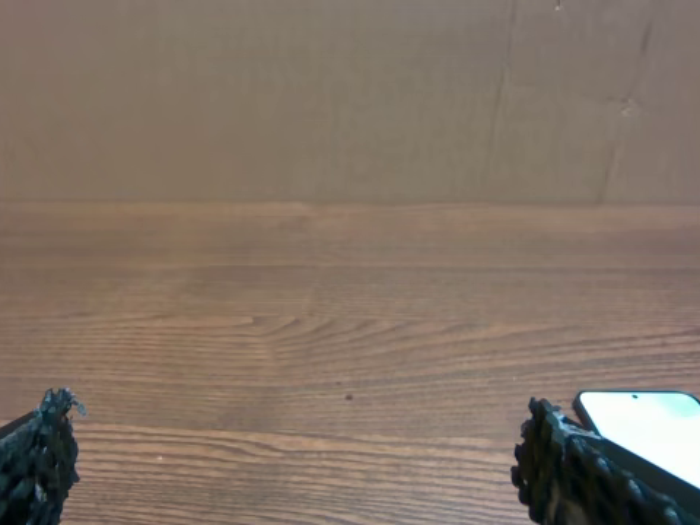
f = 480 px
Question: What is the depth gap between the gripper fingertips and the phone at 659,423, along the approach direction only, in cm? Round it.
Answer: 15 cm

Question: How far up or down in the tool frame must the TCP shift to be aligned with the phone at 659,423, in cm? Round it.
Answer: Down by 15 cm

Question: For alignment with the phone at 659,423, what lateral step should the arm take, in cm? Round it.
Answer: Right by 22 cm

